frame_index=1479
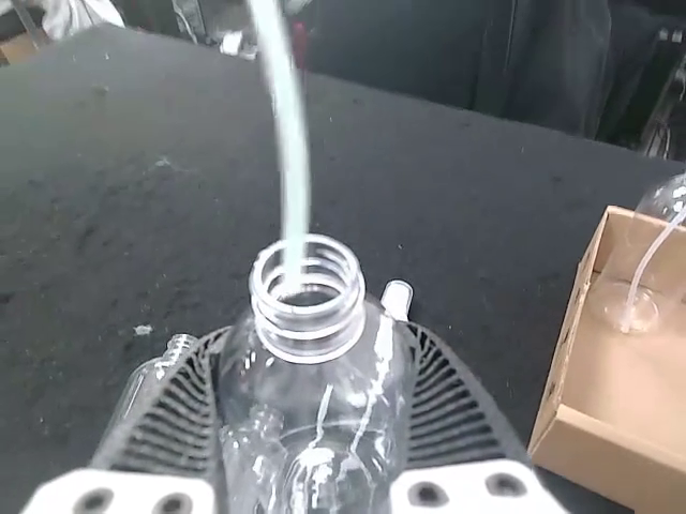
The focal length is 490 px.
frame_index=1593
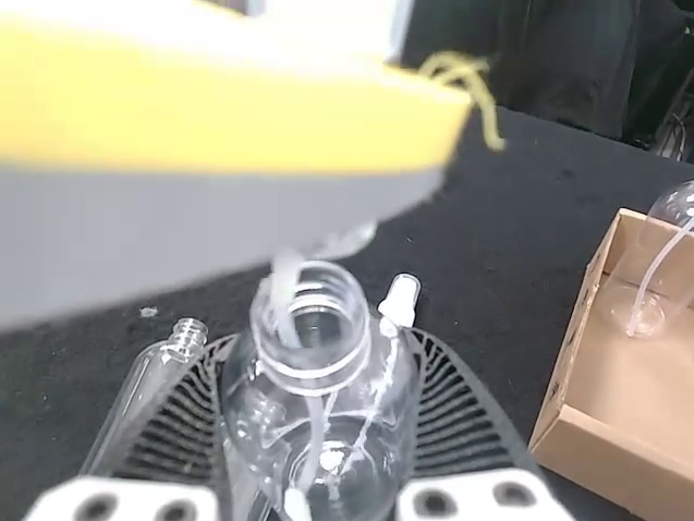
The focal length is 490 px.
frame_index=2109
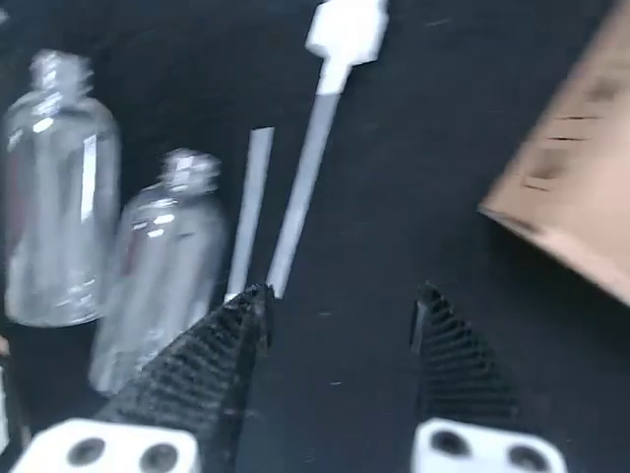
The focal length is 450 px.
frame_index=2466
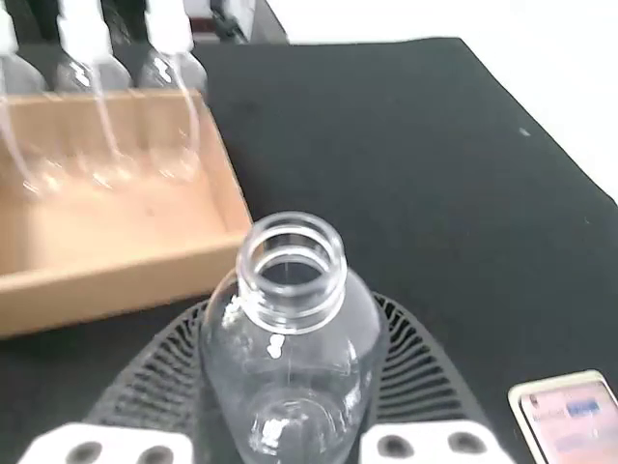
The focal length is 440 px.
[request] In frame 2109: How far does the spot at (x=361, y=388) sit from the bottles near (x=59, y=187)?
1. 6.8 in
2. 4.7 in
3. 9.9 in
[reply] 1.
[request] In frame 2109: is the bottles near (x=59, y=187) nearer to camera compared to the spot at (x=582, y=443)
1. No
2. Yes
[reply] 2.
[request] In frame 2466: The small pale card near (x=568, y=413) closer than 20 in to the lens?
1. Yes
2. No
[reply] 1.
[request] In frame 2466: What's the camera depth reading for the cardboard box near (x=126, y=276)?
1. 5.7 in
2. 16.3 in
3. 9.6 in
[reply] 3.
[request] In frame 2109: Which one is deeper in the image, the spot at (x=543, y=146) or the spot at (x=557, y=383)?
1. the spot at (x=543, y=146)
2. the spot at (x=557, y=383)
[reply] 2.
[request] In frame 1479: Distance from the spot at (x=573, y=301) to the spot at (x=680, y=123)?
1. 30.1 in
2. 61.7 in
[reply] 2.
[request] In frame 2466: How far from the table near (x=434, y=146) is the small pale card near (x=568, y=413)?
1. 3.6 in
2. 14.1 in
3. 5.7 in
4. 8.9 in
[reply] 4.
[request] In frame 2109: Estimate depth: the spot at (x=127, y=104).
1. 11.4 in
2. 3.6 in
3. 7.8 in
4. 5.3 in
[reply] 3.
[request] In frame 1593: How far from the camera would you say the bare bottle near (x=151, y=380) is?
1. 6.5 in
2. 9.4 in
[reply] 2.
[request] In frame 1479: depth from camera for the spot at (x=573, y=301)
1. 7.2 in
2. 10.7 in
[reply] 2.
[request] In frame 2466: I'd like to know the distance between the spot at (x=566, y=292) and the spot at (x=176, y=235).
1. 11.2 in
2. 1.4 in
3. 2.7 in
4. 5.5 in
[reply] 1.
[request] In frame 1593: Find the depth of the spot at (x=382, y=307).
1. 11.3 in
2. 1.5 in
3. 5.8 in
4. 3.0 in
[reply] 1.
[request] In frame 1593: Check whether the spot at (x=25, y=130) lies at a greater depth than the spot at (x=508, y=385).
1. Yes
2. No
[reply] 2.
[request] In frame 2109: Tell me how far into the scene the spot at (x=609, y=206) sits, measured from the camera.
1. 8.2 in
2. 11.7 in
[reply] 1.
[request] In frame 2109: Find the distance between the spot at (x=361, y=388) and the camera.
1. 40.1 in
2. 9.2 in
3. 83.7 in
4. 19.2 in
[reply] 2.
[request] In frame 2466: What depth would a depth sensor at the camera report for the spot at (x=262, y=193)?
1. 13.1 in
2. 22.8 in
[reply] 1.
